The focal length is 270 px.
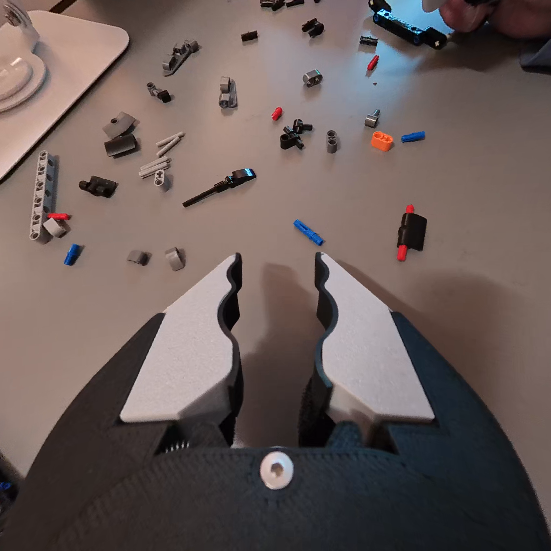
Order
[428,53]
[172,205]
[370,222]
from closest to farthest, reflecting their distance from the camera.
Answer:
[370,222], [172,205], [428,53]

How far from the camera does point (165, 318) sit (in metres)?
0.091

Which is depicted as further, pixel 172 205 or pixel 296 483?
pixel 172 205

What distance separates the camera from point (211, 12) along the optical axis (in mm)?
298

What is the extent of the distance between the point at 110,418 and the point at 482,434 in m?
0.083

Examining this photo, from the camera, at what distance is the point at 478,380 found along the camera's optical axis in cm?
14.3

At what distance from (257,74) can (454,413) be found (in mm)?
296

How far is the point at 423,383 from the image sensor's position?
67 millimetres

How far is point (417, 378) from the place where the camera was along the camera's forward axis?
0.069 metres

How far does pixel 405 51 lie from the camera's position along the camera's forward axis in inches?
9.71

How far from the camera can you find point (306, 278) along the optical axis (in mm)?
175

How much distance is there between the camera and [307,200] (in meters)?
0.198

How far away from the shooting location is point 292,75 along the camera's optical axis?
9.81 inches

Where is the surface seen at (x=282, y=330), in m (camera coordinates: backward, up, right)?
(-0.164, -0.034, 0.004)

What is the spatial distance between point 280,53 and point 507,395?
1.055 ft

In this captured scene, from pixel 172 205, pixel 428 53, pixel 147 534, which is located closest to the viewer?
pixel 147 534

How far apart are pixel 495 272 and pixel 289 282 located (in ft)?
0.419

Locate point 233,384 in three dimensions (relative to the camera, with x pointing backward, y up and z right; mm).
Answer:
(-70, -29, -11)

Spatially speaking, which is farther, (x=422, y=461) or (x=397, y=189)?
(x=397, y=189)

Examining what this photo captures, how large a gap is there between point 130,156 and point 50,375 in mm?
175

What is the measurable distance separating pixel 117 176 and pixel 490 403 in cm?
29.6

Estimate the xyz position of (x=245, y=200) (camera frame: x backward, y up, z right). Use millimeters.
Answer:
(-203, 55, -22)
